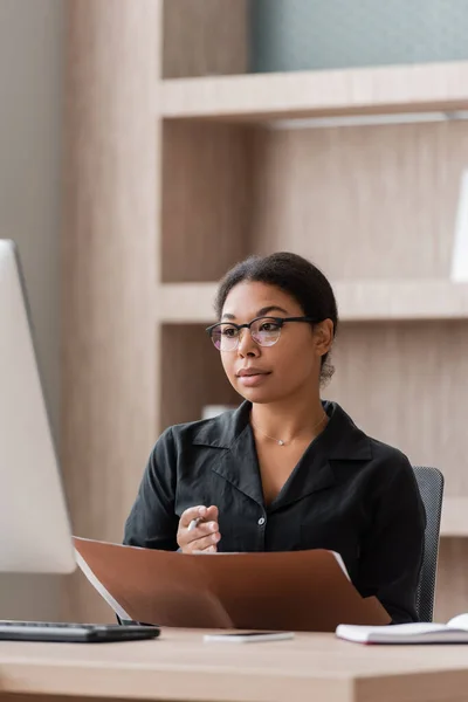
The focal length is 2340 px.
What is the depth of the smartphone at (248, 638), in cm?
299.0
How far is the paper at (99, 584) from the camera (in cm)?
323.2
